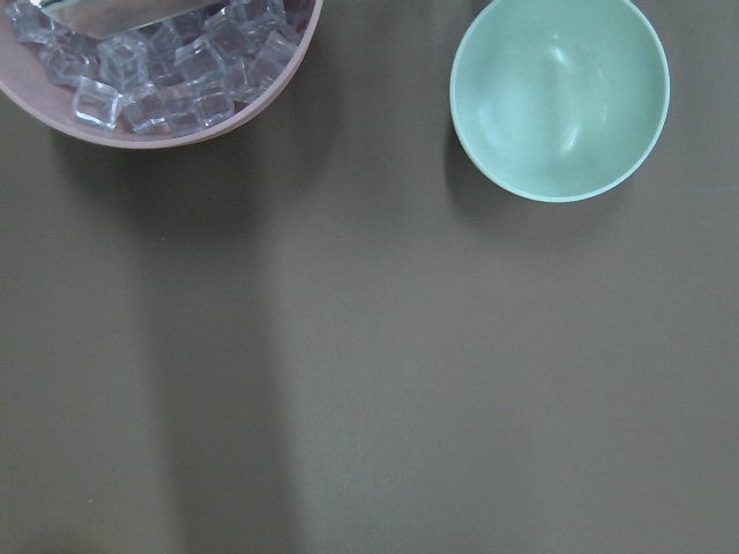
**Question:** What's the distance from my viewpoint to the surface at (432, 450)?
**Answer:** ~15.5 inches

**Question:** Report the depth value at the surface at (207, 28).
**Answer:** ~12.2 inches

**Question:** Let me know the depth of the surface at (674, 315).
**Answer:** ~15.4 inches

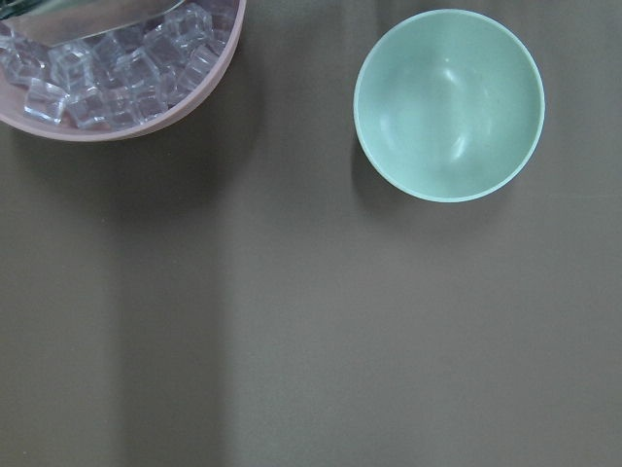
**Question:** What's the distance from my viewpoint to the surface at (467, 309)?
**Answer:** ~14.7 inches

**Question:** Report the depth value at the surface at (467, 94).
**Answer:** ~14.2 inches

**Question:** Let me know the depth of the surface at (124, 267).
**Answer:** ~14.4 inches

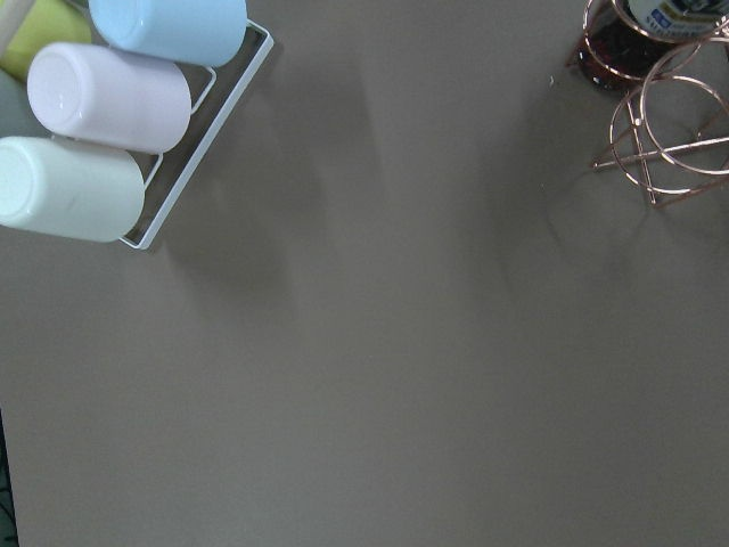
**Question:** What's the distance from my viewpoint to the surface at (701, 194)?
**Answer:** ~17.1 inches

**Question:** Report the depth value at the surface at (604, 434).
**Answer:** ~17.1 inches

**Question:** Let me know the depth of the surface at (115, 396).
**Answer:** ~19.6 inches

